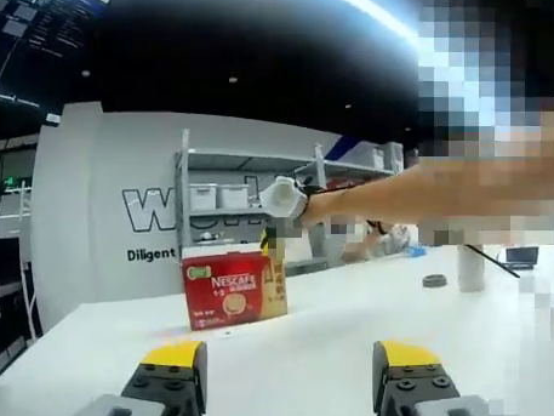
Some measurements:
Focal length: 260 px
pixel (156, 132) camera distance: 2.584 metres
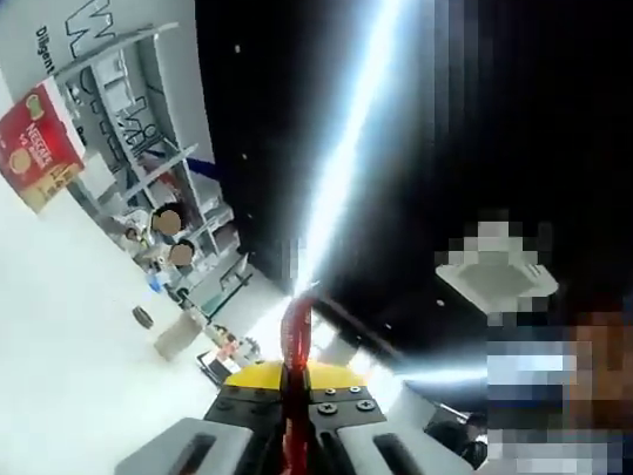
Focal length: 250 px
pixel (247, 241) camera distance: 5.160 metres
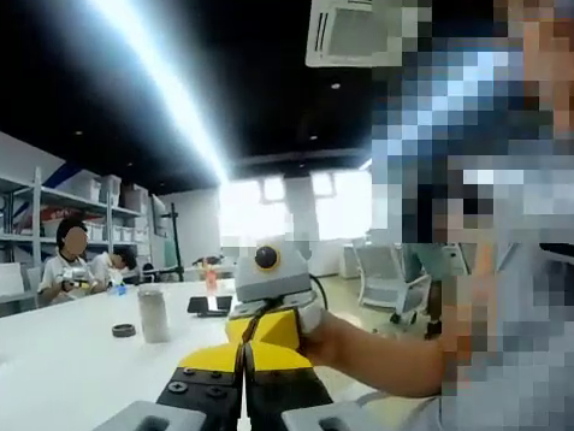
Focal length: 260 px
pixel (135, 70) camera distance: 1.754 metres
